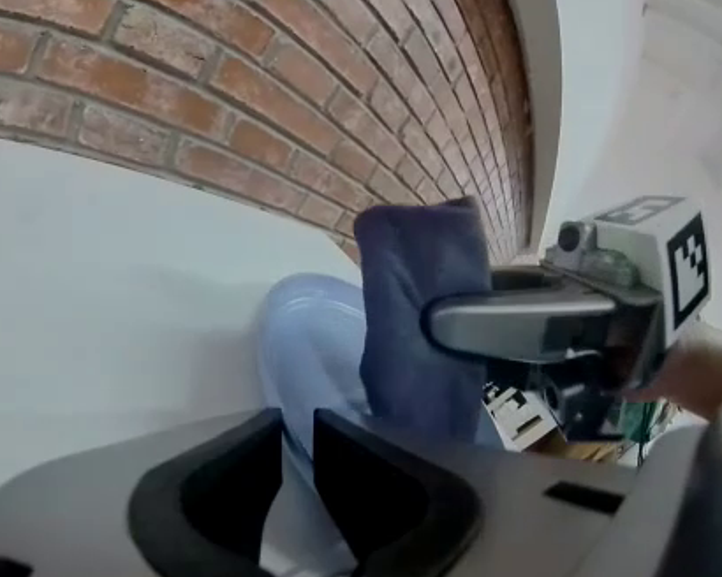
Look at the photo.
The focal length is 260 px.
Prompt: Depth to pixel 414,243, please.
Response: 138 mm

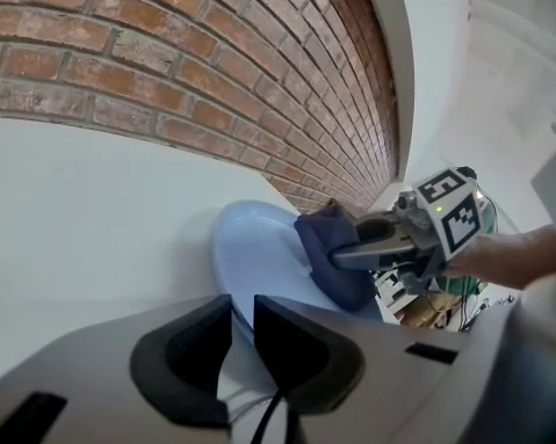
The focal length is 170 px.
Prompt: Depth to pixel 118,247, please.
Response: 113 mm

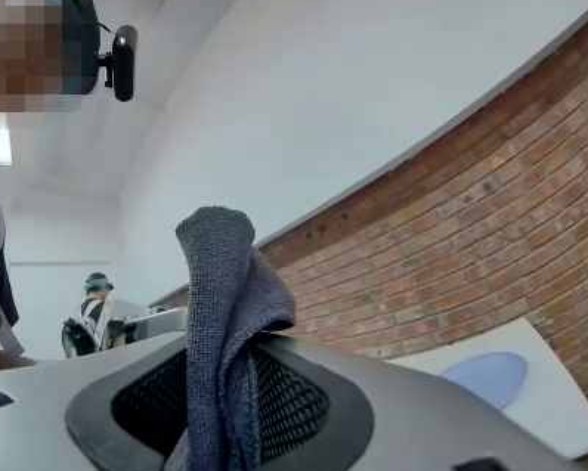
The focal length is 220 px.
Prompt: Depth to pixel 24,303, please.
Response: 1152 mm

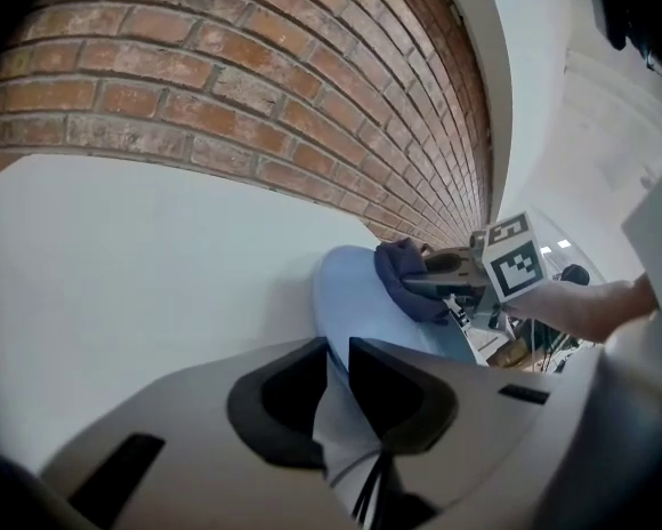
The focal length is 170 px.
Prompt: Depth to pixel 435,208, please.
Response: 778 mm

